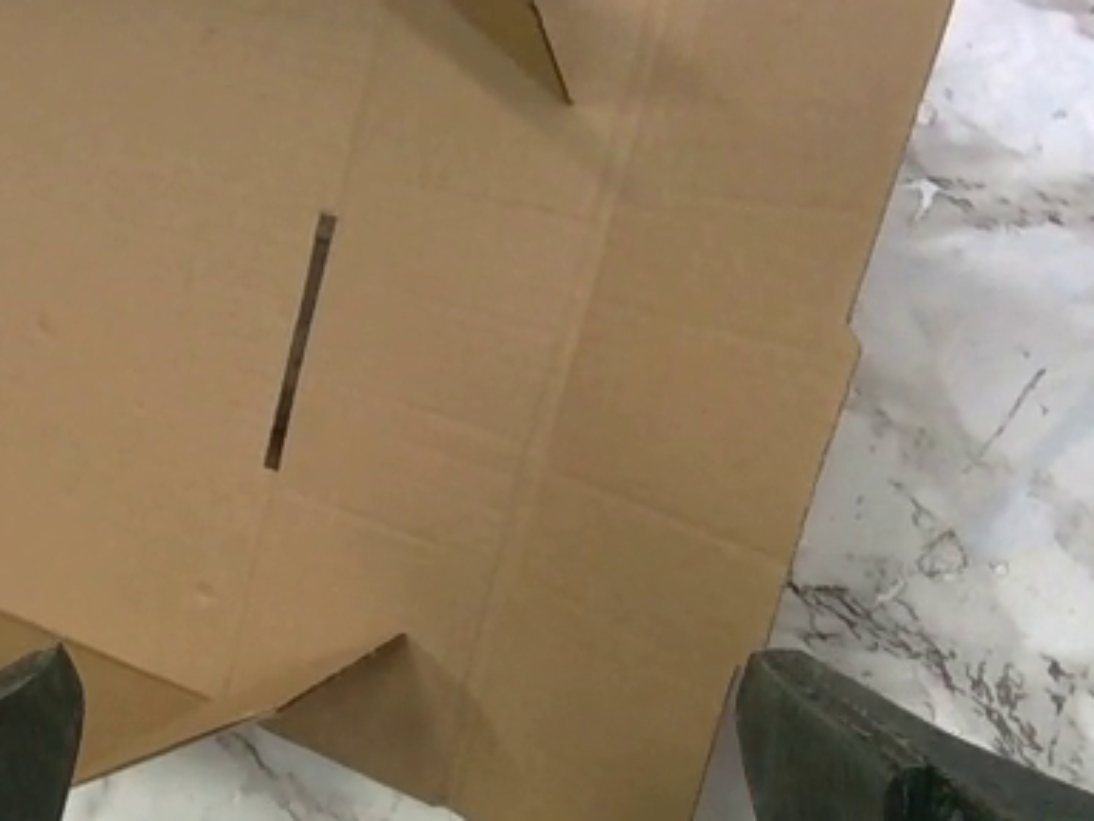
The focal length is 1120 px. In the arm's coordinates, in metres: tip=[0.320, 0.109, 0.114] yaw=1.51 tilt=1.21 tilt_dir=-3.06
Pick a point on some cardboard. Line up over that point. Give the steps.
Cardboard: pixel (157, 285)
Where the gripper would land: (559, 737)
Gap right in the picture ≈ -0.091 m
Gap up in the picture ≈ 0.111 m
Picture right, in the arm's axes = (cos(yaw), sin(yaw)) = (cos(1.51), sin(1.51)) = (0.061, 0.998)
Picture up, in the arm's axes = (-sin(yaw), cos(yaw)) = (-0.998, 0.061)
Move = gap right * picture right + gap up * picture up = -0.091 * (0.061, 0.998) + 0.111 * (-0.998, 0.061) = (-0.116, -0.084) m
Goal = tip + move = (0.320, 0.109) + (-0.116, -0.084) = (0.204, 0.025) m
Distance to move = sqrt((-0.116)^2 + (-0.084)^2) = 0.143 m
Already lined up (within 0.02 m)? 0.143 >= 0.02, so no
